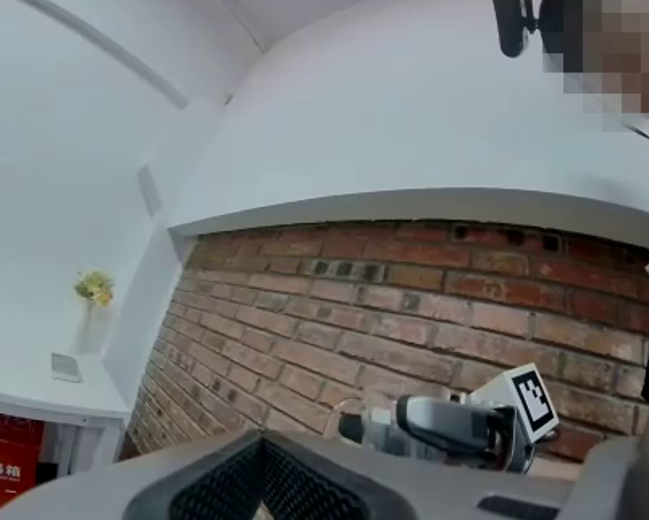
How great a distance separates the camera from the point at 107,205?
834mm

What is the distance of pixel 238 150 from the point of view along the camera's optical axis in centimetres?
93.1

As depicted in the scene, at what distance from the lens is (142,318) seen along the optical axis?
33.23 inches

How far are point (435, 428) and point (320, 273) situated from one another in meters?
0.532

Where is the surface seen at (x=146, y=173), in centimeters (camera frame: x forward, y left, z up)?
(91.7, 76.5, 43.5)

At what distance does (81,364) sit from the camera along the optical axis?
0.535 metres

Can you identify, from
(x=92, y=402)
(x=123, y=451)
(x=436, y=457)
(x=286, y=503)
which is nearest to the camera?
(x=286, y=503)

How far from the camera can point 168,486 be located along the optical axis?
0.133ft

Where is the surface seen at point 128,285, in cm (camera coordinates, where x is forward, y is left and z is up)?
(84.7, 84.7, -7.2)

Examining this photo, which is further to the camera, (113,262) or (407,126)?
(113,262)

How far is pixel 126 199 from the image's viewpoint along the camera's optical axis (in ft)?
2.998

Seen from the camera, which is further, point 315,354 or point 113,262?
point 113,262

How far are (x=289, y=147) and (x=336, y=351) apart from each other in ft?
1.979

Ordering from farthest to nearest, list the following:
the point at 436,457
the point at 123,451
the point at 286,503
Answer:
the point at 123,451, the point at 436,457, the point at 286,503

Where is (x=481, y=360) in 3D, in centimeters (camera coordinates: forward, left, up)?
(40.0, -29.3, -16.4)

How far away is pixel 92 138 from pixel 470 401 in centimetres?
145.6

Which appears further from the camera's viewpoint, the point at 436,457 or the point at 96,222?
the point at 96,222

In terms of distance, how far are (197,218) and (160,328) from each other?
0.528 meters

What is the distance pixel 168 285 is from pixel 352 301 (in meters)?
0.862

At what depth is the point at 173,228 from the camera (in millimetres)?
951

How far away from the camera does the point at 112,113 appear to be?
0.832 m

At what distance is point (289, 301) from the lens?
0.651 metres

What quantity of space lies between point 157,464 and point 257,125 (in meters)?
1.134
